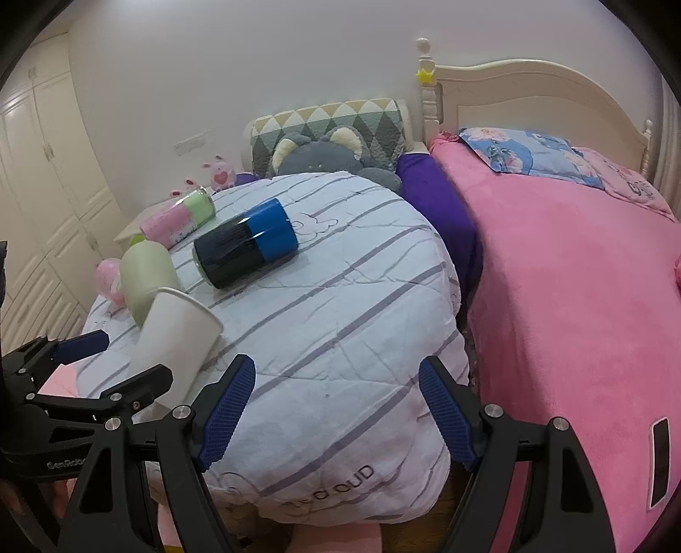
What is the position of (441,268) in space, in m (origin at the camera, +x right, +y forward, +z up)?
(0.110, 0.259, 0.024)

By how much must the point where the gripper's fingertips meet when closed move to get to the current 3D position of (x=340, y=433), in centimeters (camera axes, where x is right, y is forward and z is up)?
(0.2, 2.9, -5.8)

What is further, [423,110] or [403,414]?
[423,110]

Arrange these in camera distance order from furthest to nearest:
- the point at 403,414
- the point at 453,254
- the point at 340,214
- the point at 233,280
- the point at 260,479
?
1. the point at 453,254
2. the point at 340,214
3. the point at 233,280
4. the point at 403,414
5. the point at 260,479

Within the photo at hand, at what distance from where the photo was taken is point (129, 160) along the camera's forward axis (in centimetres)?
121.1

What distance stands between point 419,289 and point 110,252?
2.213 metres

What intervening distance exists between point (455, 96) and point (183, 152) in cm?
147.9

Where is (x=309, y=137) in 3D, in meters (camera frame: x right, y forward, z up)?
(-0.104, 0.921, 0.617)

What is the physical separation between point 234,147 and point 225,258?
1266 millimetres

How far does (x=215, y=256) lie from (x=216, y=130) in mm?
1302

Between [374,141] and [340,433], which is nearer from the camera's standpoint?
[340,433]

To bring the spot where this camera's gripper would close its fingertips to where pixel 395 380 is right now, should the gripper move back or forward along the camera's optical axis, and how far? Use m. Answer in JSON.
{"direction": "forward", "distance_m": 0.052}

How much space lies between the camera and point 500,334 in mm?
445

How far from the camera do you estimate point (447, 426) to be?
0.080m

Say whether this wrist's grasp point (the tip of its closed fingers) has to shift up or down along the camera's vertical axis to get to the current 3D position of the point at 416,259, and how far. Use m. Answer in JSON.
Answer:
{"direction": "up", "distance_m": 0.069}

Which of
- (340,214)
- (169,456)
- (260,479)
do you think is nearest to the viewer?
(169,456)

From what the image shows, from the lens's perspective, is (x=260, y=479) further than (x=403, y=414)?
No

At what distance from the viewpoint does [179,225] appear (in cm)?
37.0

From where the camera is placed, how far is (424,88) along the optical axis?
2.747ft

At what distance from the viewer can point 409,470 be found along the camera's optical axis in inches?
6.88

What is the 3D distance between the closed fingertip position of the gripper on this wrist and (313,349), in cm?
7.5

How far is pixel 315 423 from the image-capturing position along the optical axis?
0.528 feet

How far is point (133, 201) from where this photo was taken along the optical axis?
146.5 centimetres

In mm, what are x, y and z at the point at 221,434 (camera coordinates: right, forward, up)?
(-40, 76, -50)

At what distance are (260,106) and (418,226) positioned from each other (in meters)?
1.184

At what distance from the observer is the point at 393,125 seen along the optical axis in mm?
879

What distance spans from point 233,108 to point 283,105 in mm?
275
